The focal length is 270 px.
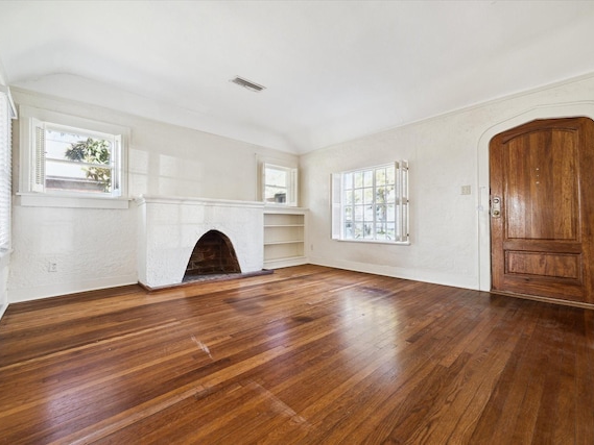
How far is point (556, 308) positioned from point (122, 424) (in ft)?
12.6

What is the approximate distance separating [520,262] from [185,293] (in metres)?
4.22

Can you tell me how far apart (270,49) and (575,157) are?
139 inches

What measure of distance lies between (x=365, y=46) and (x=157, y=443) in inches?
137

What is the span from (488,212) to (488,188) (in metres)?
0.32

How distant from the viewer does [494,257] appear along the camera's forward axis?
3.39 metres

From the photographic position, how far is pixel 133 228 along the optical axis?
397 cm

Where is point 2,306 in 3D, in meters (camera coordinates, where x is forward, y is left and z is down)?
(2.82, 3.01, 0.87)

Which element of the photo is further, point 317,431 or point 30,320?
point 30,320

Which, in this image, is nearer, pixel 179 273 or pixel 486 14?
pixel 486 14

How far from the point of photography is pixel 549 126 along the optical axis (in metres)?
3.00

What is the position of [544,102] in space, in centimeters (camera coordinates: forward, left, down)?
(303, -290, -140)

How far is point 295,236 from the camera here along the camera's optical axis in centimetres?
598

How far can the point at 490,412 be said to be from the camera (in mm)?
1257

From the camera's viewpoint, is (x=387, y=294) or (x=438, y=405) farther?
(x=387, y=294)

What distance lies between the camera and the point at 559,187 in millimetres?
2925

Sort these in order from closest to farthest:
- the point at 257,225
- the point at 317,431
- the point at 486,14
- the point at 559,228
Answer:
the point at 317,431 < the point at 486,14 < the point at 559,228 < the point at 257,225

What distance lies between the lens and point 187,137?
4512mm

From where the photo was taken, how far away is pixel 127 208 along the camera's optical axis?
3.92 m

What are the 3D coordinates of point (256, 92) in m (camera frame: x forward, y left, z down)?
(3.88, 0.58, -1.89)

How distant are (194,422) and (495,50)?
4.15 metres

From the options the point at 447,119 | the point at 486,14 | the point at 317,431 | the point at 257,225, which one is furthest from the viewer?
the point at 257,225

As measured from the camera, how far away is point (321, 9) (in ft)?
7.70
